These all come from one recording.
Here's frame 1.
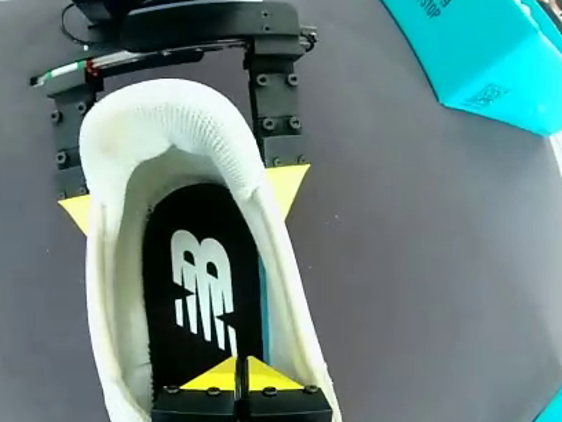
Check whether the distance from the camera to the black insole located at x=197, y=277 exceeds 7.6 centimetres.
Yep.
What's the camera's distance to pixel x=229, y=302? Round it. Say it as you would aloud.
Twelve centimetres.
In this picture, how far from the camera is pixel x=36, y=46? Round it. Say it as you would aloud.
Seventeen centimetres.
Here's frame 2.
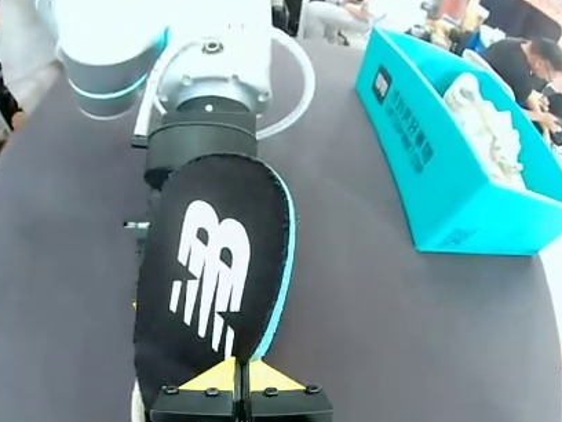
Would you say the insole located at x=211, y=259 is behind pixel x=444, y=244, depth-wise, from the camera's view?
Nope.
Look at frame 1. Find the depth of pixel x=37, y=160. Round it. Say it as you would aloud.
Fifteen centimetres.
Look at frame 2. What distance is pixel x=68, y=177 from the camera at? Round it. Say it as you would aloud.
Thirty-two centimetres.
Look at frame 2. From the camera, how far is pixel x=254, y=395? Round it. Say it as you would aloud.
Eight centimetres.
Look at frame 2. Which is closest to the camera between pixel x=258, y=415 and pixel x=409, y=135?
Pixel x=258, y=415.
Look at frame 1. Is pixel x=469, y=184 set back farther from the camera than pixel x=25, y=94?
Yep.
